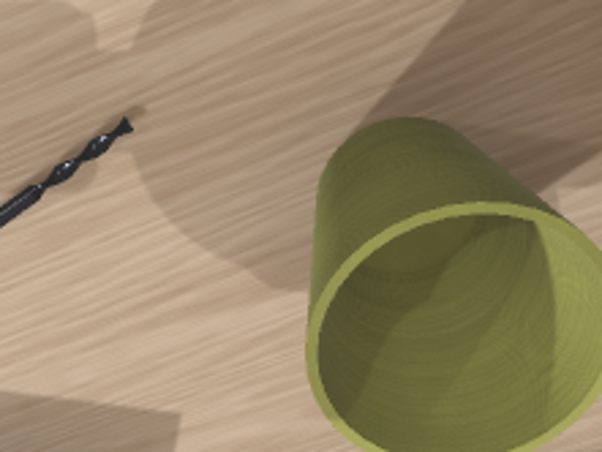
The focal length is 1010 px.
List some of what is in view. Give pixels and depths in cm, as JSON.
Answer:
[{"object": "cup", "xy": [450, 303], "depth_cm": 32.5}]

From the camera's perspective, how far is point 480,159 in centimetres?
28.3

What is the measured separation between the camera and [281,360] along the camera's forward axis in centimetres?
36.1

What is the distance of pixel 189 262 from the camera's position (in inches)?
13.40

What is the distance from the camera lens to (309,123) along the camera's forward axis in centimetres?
32.2

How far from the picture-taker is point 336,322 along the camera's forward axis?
0.296 meters

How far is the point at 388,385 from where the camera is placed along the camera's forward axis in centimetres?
29.3

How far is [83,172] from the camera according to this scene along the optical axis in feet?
1.058
